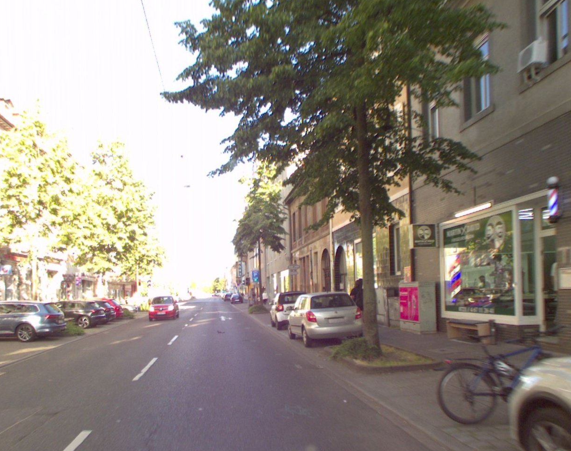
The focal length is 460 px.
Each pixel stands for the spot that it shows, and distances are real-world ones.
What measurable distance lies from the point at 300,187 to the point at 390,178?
10.0 feet

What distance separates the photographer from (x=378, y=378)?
309 inches

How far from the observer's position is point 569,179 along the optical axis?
9.55 metres

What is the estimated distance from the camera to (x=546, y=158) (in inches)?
402

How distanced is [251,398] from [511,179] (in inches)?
313

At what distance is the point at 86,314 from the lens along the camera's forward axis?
2108cm

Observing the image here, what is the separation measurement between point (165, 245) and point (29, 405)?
50776 mm

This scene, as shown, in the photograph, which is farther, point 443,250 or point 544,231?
point 443,250

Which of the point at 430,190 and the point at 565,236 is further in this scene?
the point at 430,190

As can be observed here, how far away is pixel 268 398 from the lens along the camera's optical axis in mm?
6405

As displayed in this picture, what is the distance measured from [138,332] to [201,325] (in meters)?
3.82

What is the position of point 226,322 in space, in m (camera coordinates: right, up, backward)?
(-3.21, -5.01, -23.41)

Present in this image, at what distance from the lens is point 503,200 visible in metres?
11.4

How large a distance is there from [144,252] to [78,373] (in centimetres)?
3560

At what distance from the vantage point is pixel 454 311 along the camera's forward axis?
1330 centimetres

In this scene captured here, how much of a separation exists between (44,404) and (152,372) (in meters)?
2.63

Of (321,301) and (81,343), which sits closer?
(321,301)

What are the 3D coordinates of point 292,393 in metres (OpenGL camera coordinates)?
(0.08, -2.52, -6.77)

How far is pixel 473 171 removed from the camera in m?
10.7

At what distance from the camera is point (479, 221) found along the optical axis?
12.3 m

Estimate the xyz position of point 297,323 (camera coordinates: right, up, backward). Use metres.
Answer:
(0.29, -2.93, -13.68)

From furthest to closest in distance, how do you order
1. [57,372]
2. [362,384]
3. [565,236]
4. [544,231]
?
[544,231]
[565,236]
[57,372]
[362,384]

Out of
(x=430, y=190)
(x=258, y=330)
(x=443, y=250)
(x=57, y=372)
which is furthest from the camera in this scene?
(x=258, y=330)
